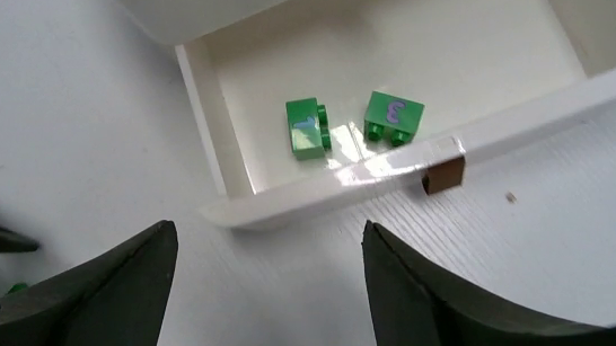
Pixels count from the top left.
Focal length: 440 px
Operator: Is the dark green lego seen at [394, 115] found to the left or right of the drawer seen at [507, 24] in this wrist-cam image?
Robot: Left
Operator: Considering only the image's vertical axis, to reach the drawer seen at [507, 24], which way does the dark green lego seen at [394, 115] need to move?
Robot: Up
